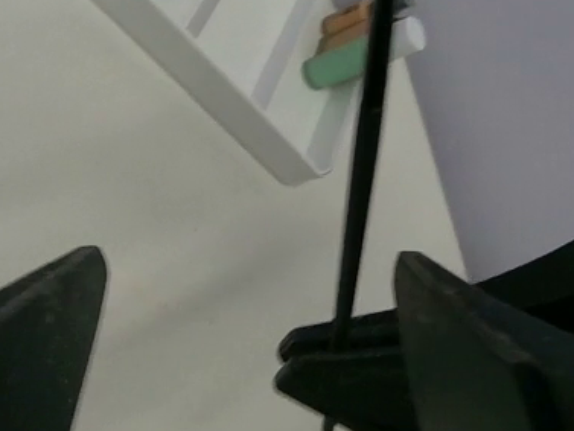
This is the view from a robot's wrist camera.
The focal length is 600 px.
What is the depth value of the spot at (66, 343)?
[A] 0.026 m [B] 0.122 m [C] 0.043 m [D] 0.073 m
[B] 0.122 m
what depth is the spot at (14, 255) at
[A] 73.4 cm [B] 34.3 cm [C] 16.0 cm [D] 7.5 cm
[B] 34.3 cm
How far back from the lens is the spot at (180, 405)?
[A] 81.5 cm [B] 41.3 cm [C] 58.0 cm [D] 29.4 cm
[B] 41.3 cm
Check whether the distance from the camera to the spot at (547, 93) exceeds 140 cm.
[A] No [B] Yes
[A] No
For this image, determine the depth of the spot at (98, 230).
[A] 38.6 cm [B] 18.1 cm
[A] 38.6 cm
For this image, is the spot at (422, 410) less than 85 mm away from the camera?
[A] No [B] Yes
[A] No
